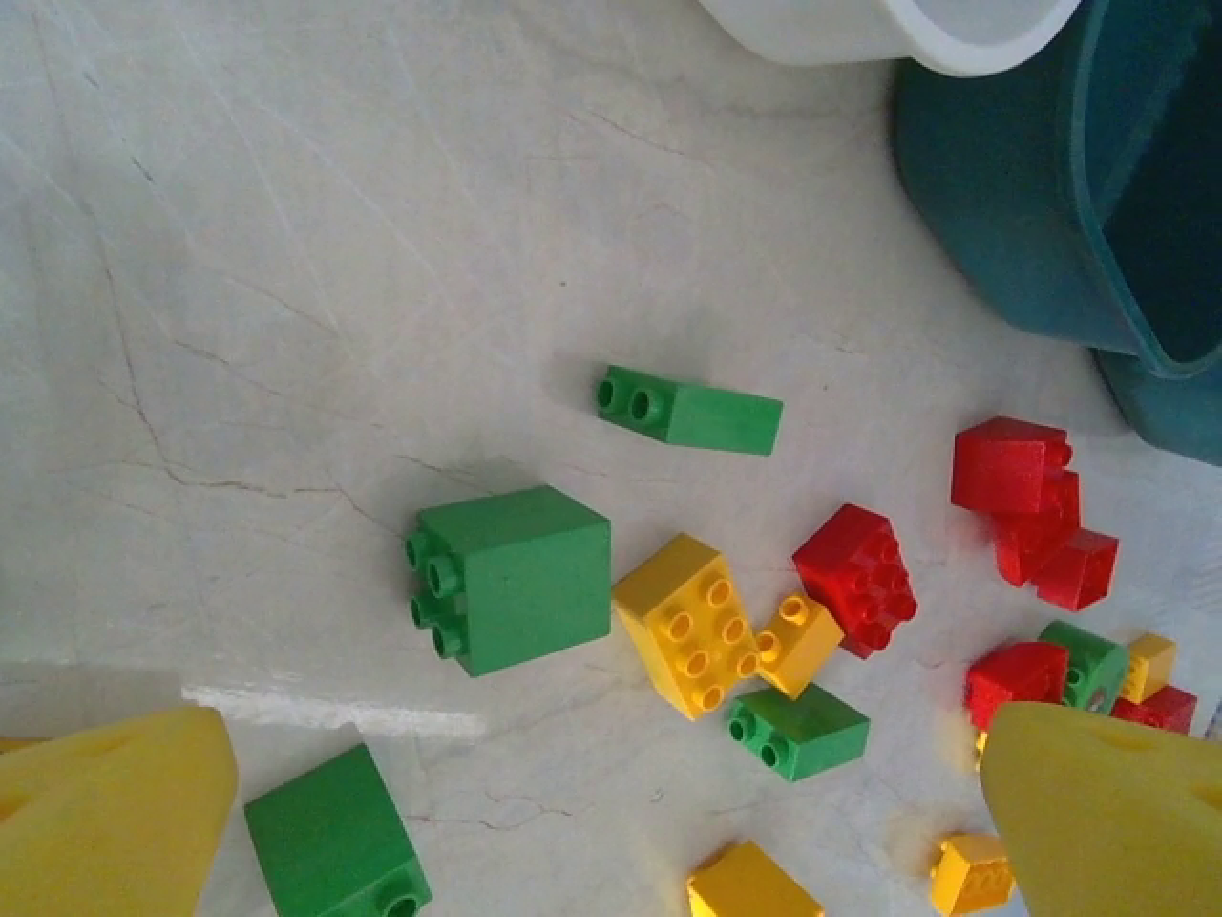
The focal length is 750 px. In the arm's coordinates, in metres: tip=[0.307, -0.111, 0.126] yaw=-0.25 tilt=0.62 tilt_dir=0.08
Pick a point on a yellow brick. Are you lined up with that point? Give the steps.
Yellow brick: at (692, 621)
Going straight down, the gripper lands at: (349, 512)
Offset right in the image: about 0.090 m
Offset up in the image: about -0.046 m
Image right, in the arm's axes = (cos(yaw), sin(yaw)) = (cos(-0.25), sin(-0.25)) = (0.969, -0.247)
Image up, in the arm's axes = (-sin(yaw), cos(yaw)) = (0.247, 0.969)
Move = offset right * image right + offset up * image up = 0.090 * (0.969, -0.247) + (-0.046) * (0.247, 0.969) = (0.076, -0.067) m
New position = tip + move = (0.307, -0.111) + (0.076, -0.067) = (0.383, -0.178) m
Length of the move = sqrt(0.076^2 + (-0.067)^2) = 0.101 m
Lined up (within 0.02 m)? 0.101 >= 0.02, so no
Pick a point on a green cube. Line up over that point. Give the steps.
Green cube: at (512, 575)
Going straight down, the gripper lands at: (349, 512)
Offset right in the image: about 0.027 m
Offset up in the image: about -0.012 m
Image right, in the arm's axes = (cos(yaw), sin(yaw)) = (cos(-0.25), sin(-0.25)) = (0.969, -0.247)
Image up, in the arm's axes = (-sin(yaw), cos(yaw)) = (0.247, 0.969)
Move = offset right * image right + offset up * image up = 0.027 * (0.969, -0.247) + (-0.012) * (0.247, 0.969) = (0.023, -0.018) m
New position = tip + move = (0.307, -0.111) + (0.023, -0.018) = (0.330, -0.129) m
Length of the move = sqrt(0.023^2 + (-0.018)^2) = 0.029 m
Lined up before moving (within 0.02 m)? 0.029 >= 0.02, so no
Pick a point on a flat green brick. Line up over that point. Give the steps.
Flat green brick: at (688, 407)
Going straight down, the gripper lands at: (349, 512)
Offset right in the image: about 0.075 m
Offset up in the image: about 0.021 m
Image right, in the arm's axes = (cos(yaw), sin(yaw)) = (cos(-0.25), sin(-0.25)) = (0.969, -0.247)
Image up, in the arm's axes = (-sin(yaw), cos(yaw)) = (0.247, 0.969)
Move = offset right * image right + offset up * image up = 0.075 * (0.969, -0.247) + 0.021 * (0.247, 0.969) = (0.078, 0.002) m
New position = tip + move = (0.307, -0.111) + (0.078, 0.002) = (0.385, -0.109) m
Length of the move = sqrt(0.078^2 + 0.002^2) = 0.078 m
Lined up before moving (within 0.02 m)? 0.078 >= 0.02, so no
